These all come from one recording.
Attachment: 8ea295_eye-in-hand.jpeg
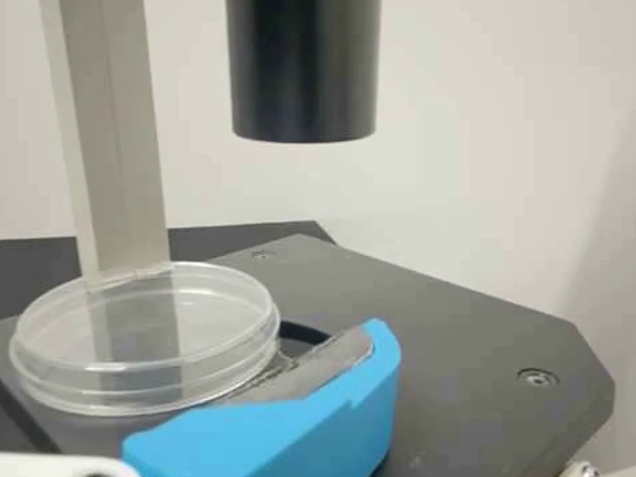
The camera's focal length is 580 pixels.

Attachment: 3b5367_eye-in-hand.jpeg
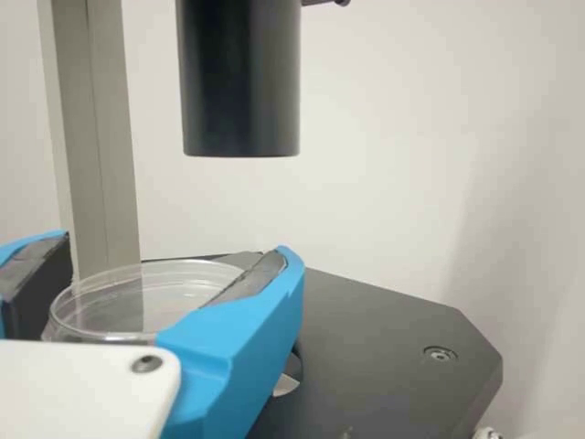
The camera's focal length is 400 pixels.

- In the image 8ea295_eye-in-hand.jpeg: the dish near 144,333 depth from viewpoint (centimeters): 21
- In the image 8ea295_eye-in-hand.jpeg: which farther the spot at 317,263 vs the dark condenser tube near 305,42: spot at 317,263
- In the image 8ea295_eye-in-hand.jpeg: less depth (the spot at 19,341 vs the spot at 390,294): spot at 19,341
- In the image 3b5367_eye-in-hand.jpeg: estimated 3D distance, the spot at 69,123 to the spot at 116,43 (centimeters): 5
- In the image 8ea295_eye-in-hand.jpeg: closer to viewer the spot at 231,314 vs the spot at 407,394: spot at 407,394
